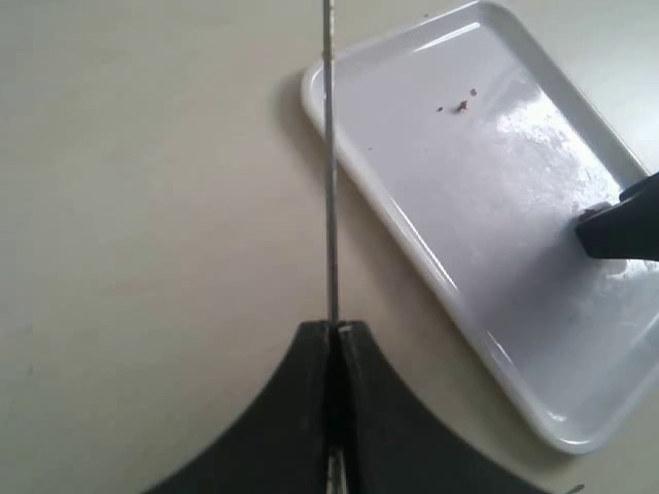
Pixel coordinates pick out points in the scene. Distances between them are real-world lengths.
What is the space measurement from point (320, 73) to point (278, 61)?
2.7cm

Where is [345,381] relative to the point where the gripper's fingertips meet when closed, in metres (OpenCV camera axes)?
(0.002, -0.003, -0.025)

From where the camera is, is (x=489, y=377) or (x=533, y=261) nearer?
(x=489, y=377)

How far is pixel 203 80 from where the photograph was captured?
0.933ft

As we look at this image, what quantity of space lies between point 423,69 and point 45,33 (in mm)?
220

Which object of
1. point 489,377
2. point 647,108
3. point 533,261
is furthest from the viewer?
point 647,108

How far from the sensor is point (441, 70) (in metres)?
0.338

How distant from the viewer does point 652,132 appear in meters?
0.383

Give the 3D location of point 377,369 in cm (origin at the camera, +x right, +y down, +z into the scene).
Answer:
(0.9, 2.7, 9.2)

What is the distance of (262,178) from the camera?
10.74 inches

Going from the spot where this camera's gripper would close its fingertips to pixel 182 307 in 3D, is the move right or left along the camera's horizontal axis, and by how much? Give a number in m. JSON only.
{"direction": "left", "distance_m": 0.069}

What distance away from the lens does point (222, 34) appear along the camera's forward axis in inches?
11.82

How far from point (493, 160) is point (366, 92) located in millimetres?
92

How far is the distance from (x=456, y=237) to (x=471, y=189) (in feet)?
0.115

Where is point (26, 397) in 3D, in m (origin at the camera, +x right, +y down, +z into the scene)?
(-0.121, 0.070, 0.206)

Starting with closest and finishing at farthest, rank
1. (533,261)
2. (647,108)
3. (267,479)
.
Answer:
(267,479) < (533,261) < (647,108)

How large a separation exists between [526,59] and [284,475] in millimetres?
371

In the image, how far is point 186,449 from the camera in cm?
21.6

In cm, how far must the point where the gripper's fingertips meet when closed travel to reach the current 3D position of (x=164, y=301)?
13.9

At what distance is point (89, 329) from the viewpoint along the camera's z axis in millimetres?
222

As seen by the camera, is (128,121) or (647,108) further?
(647,108)

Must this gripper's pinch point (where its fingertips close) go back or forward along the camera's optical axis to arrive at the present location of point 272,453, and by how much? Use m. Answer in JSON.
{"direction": "back", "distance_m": 0.053}

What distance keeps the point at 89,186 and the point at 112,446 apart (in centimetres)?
11.7

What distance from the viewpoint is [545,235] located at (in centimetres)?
31.3

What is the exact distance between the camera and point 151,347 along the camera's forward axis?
22.6 centimetres

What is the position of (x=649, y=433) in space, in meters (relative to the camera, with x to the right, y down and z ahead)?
(0.180, 0.118, 0.287)

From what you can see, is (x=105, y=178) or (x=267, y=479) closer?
(x=267, y=479)
